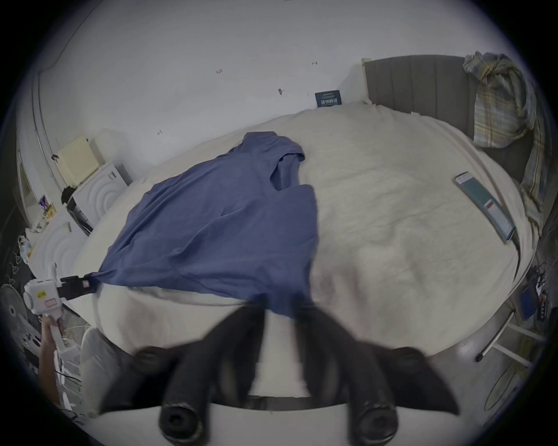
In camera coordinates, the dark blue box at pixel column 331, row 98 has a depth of 87.2cm.
